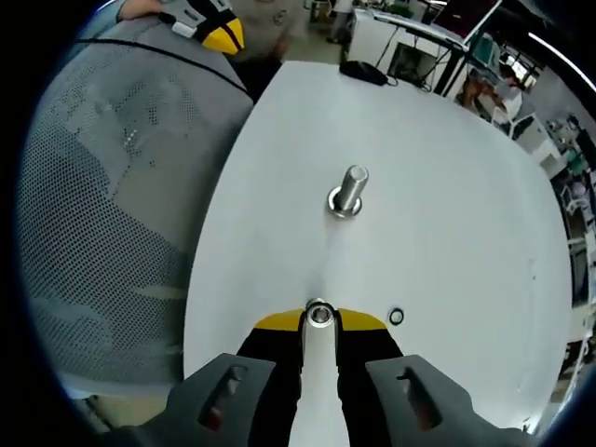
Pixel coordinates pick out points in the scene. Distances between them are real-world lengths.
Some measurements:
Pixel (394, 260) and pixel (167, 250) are 26.4 centimeters apart.
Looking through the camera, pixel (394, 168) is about 25.1 centimeters away.
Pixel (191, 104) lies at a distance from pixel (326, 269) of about 27.1 centimeters.
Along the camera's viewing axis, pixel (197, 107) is 20.6 centimeters out.
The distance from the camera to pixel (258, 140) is 25.5 centimeters.
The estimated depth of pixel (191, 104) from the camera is 19.5 centimeters.
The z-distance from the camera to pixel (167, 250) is 19.0 centimeters.
